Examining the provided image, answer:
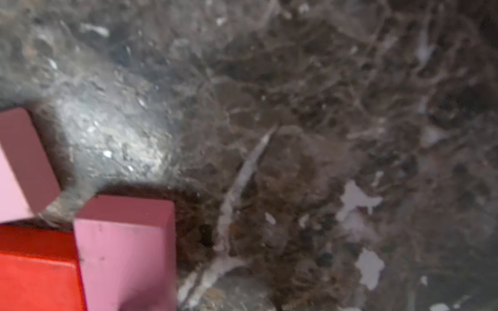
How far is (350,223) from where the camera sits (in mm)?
96

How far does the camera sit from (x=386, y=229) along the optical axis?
97 mm

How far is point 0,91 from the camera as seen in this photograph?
77 millimetres

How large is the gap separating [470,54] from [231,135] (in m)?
0.061

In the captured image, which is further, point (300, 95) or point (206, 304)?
point (206, 304)

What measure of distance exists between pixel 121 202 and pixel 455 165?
9.8 cm

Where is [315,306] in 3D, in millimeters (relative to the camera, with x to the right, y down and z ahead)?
(23, 51, 107)

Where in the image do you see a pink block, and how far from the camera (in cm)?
[129,253], 8.1 cm

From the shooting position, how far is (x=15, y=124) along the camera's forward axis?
2.88 inches

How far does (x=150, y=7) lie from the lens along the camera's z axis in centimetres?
7.2

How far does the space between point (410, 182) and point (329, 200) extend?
0.88 inches

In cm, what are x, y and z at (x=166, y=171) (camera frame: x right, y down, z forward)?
(-2.7, 0.5, 8.8)

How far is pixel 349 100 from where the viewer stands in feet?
0.272

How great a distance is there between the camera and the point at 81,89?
78 millimetres

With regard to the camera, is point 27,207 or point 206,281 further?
point 206,281

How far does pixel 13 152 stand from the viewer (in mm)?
71
